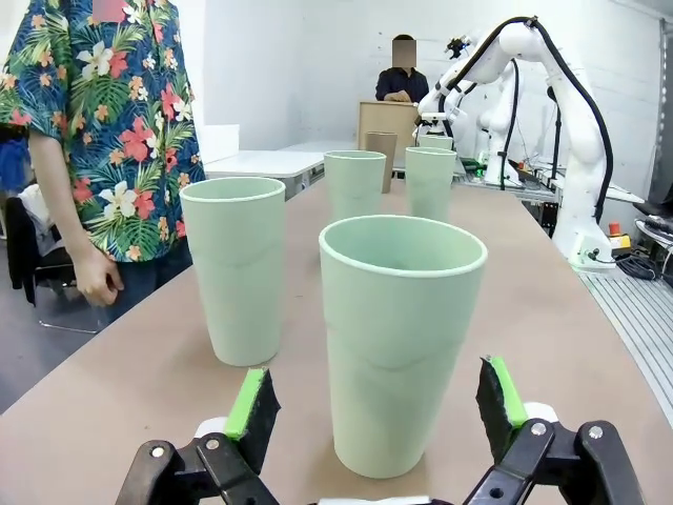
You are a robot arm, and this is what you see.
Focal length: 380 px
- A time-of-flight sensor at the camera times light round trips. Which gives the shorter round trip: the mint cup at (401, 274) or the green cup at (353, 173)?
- the mint cup
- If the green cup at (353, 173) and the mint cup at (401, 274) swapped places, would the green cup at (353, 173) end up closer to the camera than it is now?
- yes
